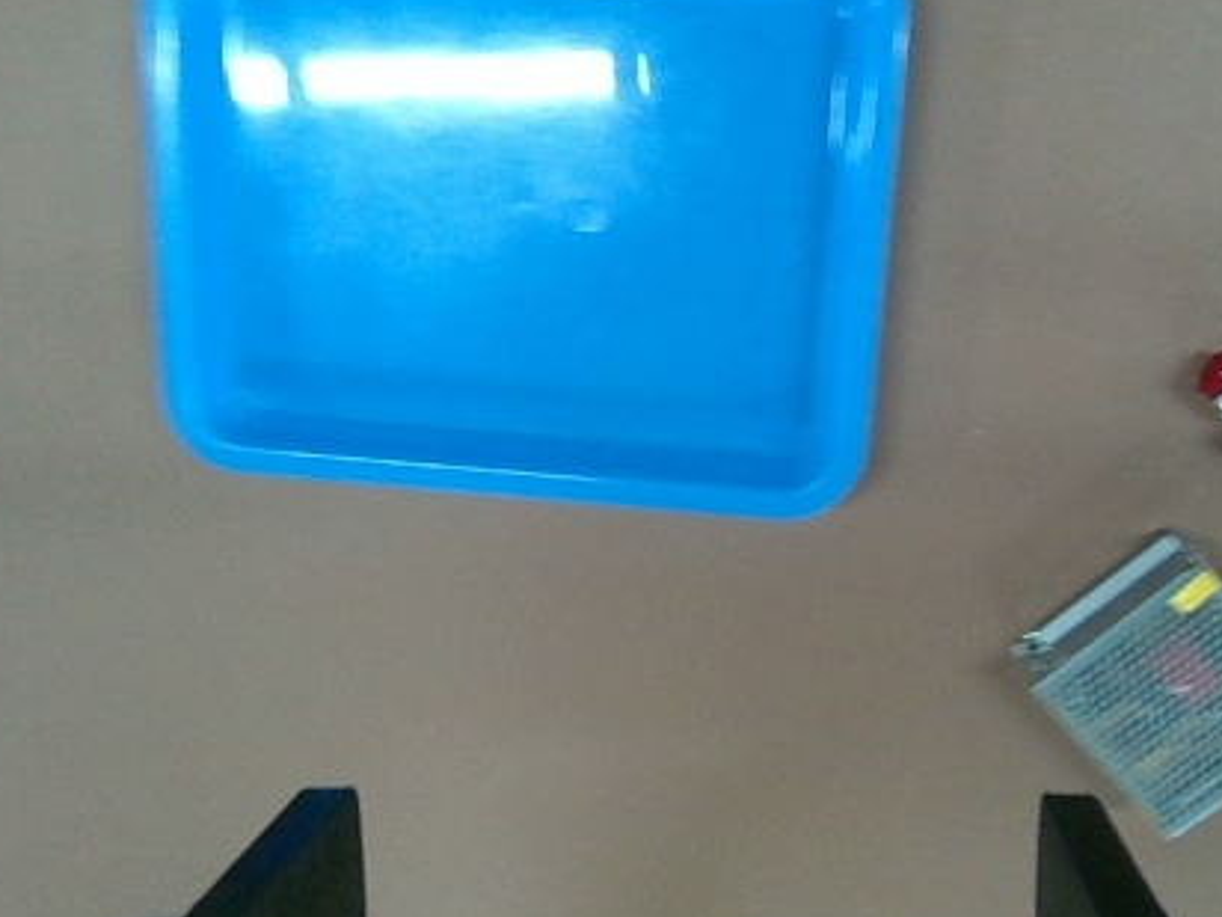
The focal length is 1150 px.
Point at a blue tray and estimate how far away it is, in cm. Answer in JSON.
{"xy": [529, 173], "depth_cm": 53.8}
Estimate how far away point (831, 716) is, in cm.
59.9
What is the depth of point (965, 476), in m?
0.566
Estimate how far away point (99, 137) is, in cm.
54.2
